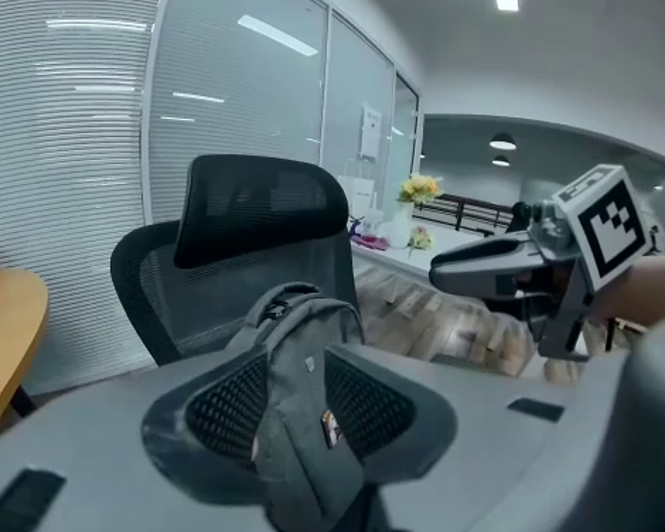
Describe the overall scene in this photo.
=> This is an indoor office-like space with a black mesh chair that has a grey bag resting on it, in front of glass partitions with horizontal stripes. To the right, a hand-held gripper with a black-and-white square marker is visible, and flowers stand on a white surface behind it. The floor in the background has a wood-plank look.
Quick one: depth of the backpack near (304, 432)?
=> about 27.0cm
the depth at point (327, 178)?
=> about 42.7cm
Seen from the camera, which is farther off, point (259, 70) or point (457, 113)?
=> point (457, 113)
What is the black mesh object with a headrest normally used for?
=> Sitting on
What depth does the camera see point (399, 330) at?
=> about 158.9cm
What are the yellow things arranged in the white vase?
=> Flowers
